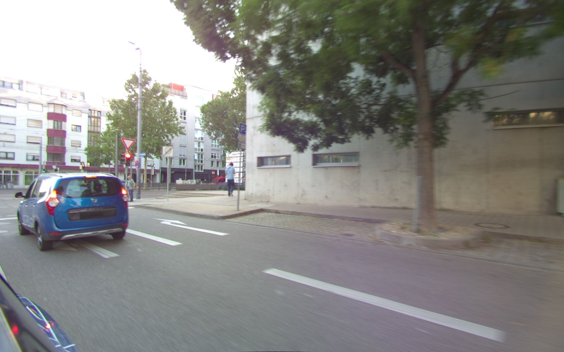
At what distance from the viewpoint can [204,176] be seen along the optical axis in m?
74.0

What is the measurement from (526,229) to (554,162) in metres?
3.53

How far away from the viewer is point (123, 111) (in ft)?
111

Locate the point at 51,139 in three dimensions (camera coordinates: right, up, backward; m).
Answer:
(-39.02, 6.00, -50.52)

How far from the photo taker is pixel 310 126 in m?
9.95

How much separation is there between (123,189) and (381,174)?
28.6 feet

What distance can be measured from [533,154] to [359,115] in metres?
5.63

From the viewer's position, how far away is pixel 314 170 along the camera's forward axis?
1271 cm

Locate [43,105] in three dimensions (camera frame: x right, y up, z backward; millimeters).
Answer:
(-40019, 11527, -49999)

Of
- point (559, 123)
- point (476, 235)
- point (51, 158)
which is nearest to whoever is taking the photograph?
point (476, 235)

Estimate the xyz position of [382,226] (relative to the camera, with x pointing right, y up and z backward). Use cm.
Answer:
(271, -128, -760)

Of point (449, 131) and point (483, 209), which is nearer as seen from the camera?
point (449, 131)

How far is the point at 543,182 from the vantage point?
9.01 m

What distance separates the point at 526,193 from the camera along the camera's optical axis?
30.1ft

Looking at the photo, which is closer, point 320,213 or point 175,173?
point 320,213

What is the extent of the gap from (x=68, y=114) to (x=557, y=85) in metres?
64.2

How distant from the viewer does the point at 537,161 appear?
9.07 meters

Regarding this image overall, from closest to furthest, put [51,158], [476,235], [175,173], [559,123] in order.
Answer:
[476,235]
[559,123]
[51,158]
[175,173]

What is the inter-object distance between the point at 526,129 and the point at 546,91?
4.01ft

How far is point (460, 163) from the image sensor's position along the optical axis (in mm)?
9949

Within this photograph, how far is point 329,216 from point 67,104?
59883mm

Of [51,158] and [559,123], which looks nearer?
[559,123]

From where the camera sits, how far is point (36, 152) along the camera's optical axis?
49.4m
